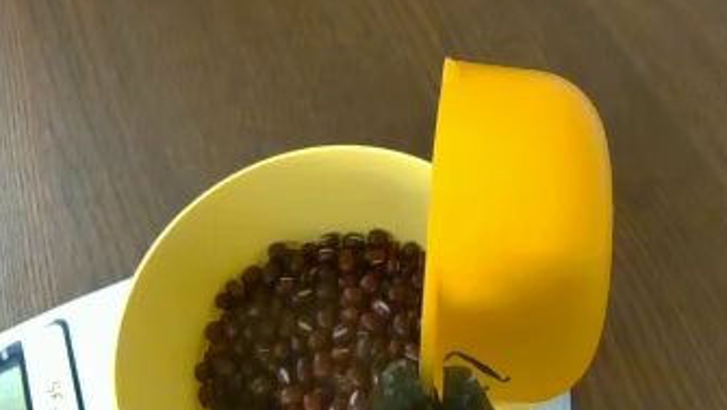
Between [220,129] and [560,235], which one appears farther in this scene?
[220,129]

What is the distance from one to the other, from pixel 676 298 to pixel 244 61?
0.763 ft

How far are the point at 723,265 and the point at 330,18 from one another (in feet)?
0.744

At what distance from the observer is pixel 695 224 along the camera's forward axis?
11.80 inches

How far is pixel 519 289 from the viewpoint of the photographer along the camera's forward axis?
0.107 m

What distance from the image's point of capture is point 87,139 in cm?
34.4

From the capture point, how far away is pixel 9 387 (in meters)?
0.272

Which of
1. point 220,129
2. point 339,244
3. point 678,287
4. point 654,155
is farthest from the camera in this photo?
point 220,129

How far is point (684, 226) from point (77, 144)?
0.921 ft

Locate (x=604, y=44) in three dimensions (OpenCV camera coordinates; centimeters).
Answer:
(12.5, -8.3, 35.0)

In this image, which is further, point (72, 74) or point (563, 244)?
point (72, 74)

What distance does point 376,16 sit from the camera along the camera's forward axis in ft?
1.211

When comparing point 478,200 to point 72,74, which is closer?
point 478,200

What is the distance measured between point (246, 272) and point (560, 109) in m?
0.156

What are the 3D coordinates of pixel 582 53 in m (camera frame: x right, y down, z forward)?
(0.113, -0.078, 0.349)

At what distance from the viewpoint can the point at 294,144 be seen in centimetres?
33.4

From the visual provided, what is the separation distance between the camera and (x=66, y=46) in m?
0.372

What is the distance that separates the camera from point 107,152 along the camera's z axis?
1.114 ft

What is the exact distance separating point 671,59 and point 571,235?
27.8 cm

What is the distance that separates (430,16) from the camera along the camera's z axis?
367 millimetres

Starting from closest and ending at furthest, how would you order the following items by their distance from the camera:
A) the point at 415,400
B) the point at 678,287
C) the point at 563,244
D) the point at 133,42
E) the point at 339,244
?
the point at 415,400, the point at 563,244, the point at 339,244, the point at 678,287, the point at 133,42

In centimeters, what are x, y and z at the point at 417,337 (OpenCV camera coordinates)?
(1.8, 4.2, 23.1)

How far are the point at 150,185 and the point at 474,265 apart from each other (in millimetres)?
250
